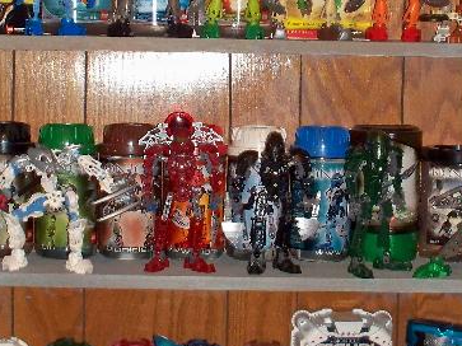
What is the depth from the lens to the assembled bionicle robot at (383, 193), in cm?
184.0
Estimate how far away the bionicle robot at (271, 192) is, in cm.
181.8
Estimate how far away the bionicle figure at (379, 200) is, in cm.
184.0
